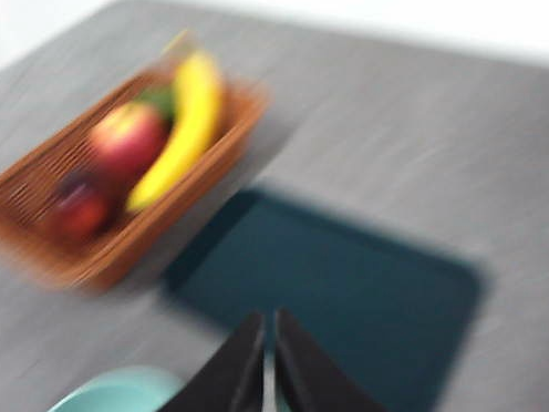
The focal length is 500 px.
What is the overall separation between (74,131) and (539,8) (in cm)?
57.6

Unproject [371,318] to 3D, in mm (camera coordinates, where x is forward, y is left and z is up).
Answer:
(423, -82, -95)

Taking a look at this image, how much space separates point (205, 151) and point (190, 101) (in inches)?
2.66

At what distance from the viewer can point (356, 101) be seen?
25.70 inches

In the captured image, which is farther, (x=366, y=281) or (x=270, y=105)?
(x=270, y=105)

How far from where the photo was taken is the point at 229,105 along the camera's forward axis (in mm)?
578

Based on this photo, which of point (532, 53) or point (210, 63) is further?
point (210, 63)

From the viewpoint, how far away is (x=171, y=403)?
80 mm

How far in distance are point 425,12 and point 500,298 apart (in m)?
0.44

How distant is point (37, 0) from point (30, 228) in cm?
79.1

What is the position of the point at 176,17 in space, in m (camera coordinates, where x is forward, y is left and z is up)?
(0.886, 0.174, 0.335)

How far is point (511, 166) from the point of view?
0.54 meters

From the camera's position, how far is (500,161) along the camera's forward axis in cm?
54.5

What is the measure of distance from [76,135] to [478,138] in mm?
462

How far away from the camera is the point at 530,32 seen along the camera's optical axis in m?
0.64

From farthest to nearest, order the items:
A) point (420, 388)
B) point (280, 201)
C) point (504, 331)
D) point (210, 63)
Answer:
point (210, 63)
point (280, 201)
point (504, 331)
point (420, 388)

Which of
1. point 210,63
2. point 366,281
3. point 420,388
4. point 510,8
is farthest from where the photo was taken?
point 210,63

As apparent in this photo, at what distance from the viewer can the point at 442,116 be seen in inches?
24.01

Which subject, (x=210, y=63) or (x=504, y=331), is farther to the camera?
(x=210, y=63)

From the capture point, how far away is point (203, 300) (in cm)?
45.6

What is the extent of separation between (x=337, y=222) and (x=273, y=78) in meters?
0.30

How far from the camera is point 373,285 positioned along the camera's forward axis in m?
0.45

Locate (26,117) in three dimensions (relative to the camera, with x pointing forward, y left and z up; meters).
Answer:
(0.720, 0.359, 0.127)
